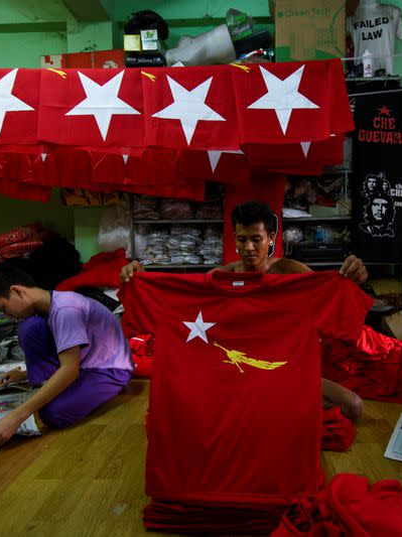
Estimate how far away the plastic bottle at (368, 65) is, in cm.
312.7
